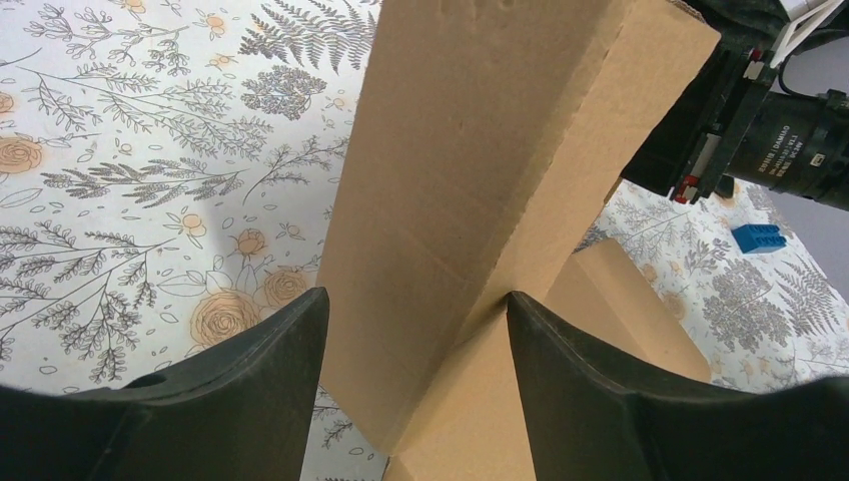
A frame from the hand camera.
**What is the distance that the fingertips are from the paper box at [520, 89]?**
From the fingertips, the distance to the paper box at [520, 89] comes to 3.0 inches.

